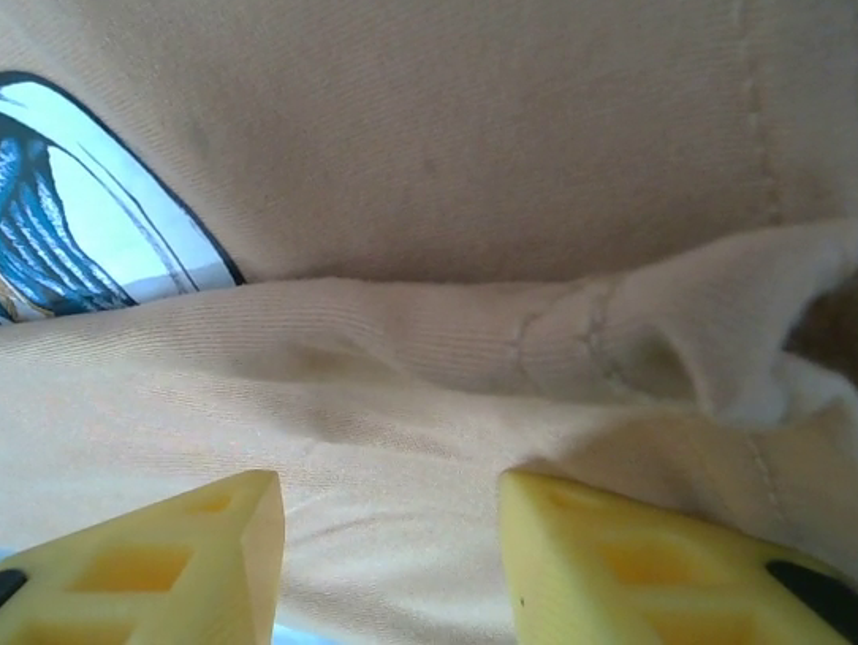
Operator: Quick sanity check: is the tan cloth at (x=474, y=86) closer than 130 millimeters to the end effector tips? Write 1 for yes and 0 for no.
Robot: 1
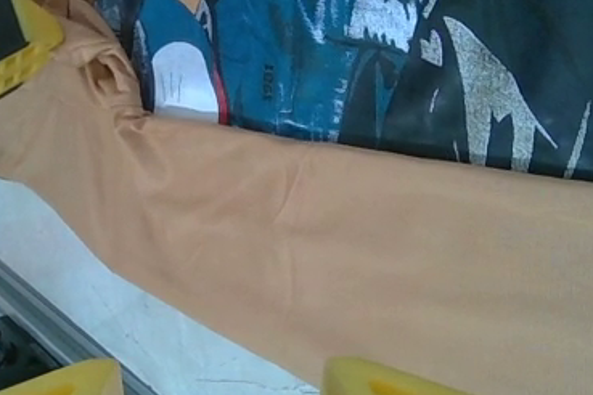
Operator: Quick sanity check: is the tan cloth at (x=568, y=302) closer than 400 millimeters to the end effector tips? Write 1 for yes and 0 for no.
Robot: 1
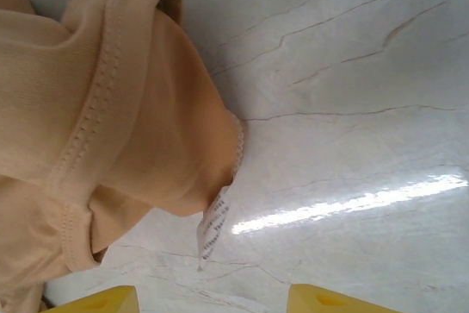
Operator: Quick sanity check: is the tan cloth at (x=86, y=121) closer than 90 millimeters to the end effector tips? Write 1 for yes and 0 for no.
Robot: 1
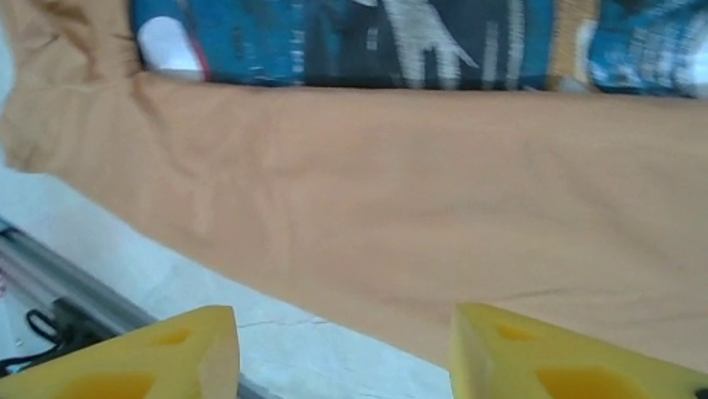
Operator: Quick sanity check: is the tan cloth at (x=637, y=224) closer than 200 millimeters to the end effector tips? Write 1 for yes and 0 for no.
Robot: 1
